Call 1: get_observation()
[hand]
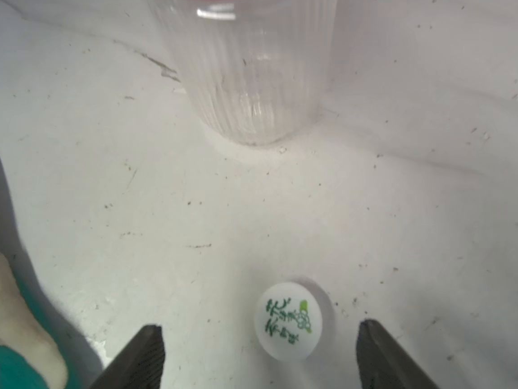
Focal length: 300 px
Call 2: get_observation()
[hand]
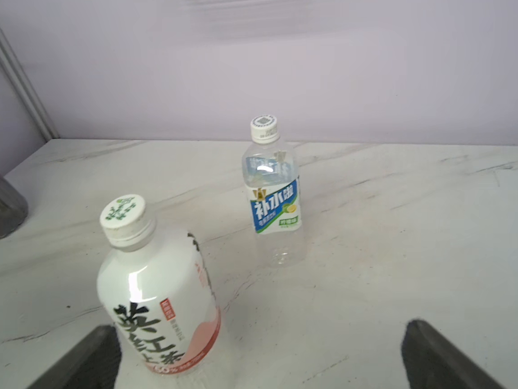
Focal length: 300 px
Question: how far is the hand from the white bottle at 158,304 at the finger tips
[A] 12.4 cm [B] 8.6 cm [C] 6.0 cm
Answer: A

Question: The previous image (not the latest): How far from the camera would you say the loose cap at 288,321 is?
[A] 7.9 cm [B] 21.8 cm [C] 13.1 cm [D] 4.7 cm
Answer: C

